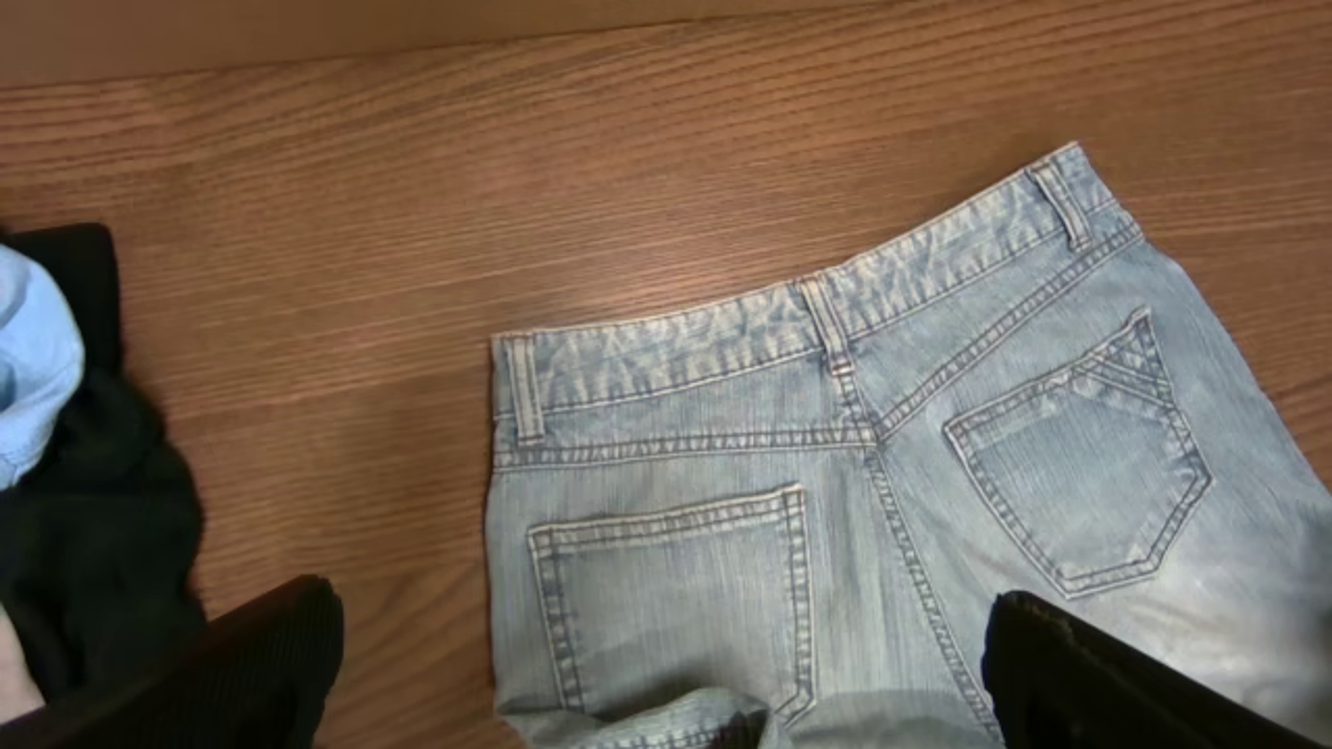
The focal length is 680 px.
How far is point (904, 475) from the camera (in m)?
0.355
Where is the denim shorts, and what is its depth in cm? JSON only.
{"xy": [960, 423], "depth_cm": 36.2}
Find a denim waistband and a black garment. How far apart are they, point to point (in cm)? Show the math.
Denim waistband: pixel (575, 367), depth ≈ 33.6 cm
Black garment: pixel (98, 510), depth ≈ 27.9 cm
Difference in the image plane ≈ 20.1 cm
Depth difference = 33.6 - 27.9 = 5.7 cm
Straight-line distance = √(difference in the image plane² + depth difference²) = √(20.1² + 5.7²) = 20.9 cm
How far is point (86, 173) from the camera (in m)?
0.313
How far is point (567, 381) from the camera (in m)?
0.335
